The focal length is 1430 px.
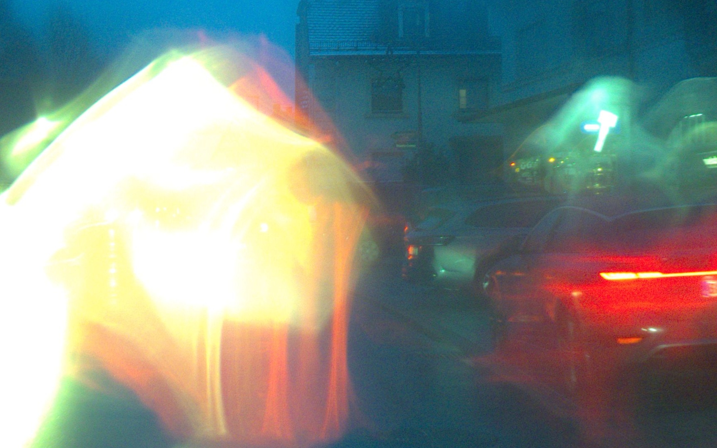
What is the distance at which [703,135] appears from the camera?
27.7 metres

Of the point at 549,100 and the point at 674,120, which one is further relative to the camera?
the point at 549,100

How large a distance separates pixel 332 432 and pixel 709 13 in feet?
57.2

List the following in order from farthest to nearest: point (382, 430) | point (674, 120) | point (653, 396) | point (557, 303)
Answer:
point (674, 120) → point (557, 303) → point (653, 396) → point (382, 430)

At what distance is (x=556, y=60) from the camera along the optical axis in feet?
118

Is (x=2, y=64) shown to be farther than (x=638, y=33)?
Yes

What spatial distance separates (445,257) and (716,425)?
9.73m

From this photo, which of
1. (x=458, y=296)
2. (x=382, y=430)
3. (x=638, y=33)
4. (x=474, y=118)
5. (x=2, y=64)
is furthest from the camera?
(x=474, y=118)

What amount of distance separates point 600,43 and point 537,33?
4688 mm

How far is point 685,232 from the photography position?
9886 mm

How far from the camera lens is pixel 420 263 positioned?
19.2 m

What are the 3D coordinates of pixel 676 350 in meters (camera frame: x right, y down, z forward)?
(2.13, 0.84, 9.58)

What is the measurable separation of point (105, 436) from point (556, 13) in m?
28.4

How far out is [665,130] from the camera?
28.8m

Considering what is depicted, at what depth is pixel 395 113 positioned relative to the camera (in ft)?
166

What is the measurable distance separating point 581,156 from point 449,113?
16.4m

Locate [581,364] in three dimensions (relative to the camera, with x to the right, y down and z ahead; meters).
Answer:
(1.58, 0.98, 10.08)

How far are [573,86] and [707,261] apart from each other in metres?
25.5

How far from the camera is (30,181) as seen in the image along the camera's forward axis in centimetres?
4539

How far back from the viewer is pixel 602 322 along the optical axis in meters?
9.91

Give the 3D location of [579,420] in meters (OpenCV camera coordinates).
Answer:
(1.50, 1.32, 9.71)

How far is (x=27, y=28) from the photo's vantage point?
44975 mm
